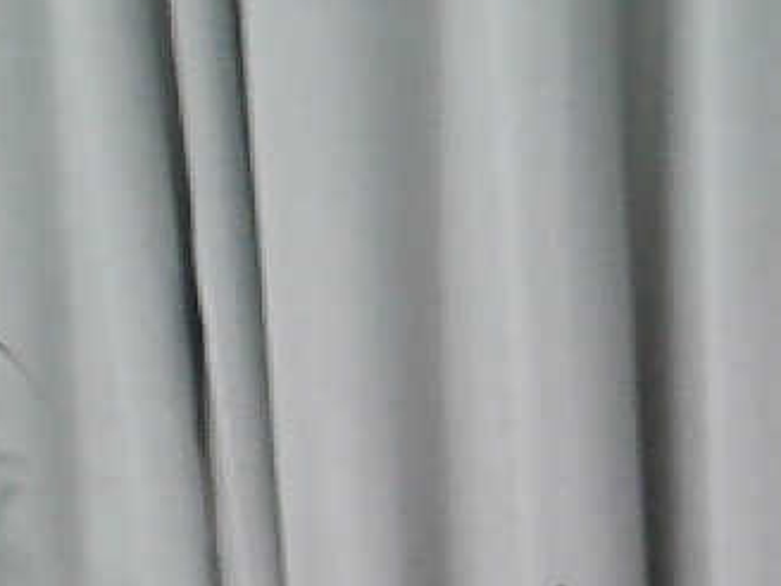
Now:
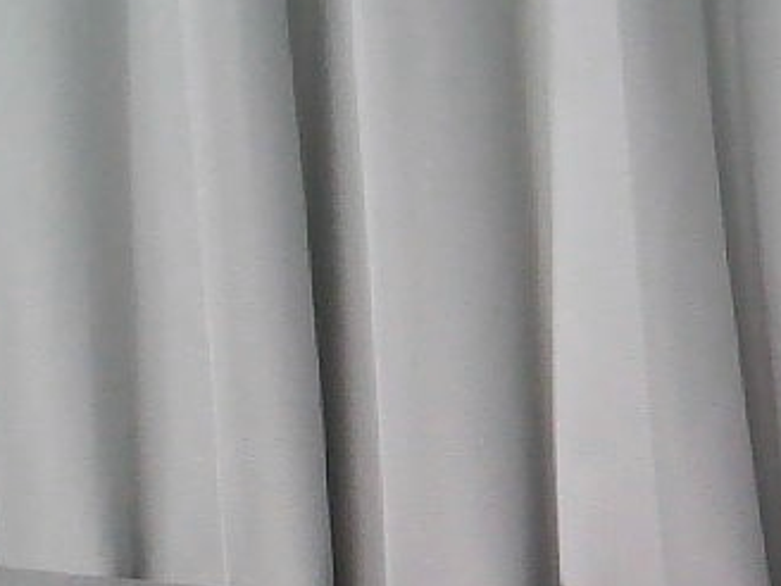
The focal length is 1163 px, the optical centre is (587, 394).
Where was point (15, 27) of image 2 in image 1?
[315, 172]
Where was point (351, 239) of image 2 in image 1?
[688, 422]
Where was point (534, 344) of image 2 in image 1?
out of view
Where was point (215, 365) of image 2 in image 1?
[531, 566]
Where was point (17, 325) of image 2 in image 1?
[324, 491]
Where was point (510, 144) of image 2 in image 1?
out of view
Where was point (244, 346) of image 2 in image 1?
[563, 549]
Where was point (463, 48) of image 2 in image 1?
out of view
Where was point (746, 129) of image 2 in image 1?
out of view
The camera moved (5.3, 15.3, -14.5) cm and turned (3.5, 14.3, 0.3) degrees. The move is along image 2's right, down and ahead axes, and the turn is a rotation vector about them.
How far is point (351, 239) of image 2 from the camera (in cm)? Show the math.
Match in image 1: (688, 422)
Lens distortion: small
Without the rotation = (688, 422) rotated by (-3.5, -14.3, -0.3) degrees = (396, 494)
Shift in y = 494 − 239 = 255 px
Pixels from centre = 494 − 394 = 100 px
Depth = (focal length × move down − pixels from centre × move ahead) / shift = (1163 × 15.3 − 100 × (-14.5)) / 255 = (17793.9 − (-1450)) / 255 = 19243.9 / 255 = 75.5 cm
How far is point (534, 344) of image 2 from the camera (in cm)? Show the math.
Match in image 1: out of view, so can't triangulate
Depth ≈ 73.2 cm
